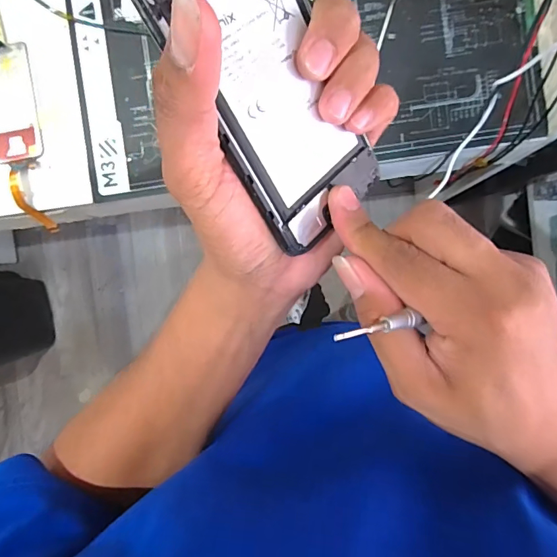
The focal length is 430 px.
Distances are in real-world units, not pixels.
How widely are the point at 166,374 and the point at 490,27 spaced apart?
558 millimetres

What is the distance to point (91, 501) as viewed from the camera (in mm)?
265

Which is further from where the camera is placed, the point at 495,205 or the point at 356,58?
the point at 495,205

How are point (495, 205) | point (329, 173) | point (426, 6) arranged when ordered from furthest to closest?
point (495, 205)
point (426, 6)
point (329, 173)

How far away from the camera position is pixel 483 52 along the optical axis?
0.526 m

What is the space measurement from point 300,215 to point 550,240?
0.964 m

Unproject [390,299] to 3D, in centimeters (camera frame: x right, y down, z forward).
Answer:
(5.1, 0.9, 19.3)

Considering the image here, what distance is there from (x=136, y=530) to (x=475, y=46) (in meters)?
0.603

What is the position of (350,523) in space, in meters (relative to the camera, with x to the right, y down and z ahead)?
(0.031, 0.105, 0.185)

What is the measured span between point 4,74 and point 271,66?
0.603 metres

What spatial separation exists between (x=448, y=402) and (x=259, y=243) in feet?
0.357

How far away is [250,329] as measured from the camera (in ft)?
0.787

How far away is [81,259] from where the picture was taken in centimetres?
143.8

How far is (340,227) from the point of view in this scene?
205 millimetres

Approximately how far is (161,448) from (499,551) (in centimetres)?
19.6

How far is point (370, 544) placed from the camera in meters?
0.177

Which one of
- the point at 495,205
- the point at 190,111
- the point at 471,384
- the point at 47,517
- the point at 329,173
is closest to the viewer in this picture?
the point at 190,111

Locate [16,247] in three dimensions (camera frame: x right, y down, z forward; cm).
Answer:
(-83.8, -10.1, 141.1)

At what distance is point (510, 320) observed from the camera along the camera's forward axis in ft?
0.547

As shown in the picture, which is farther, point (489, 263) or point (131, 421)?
point (131, 421)

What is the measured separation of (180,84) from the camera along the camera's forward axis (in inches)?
5.58

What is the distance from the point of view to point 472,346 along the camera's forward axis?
0.566ft

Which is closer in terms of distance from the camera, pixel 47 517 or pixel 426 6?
pixel 47 517
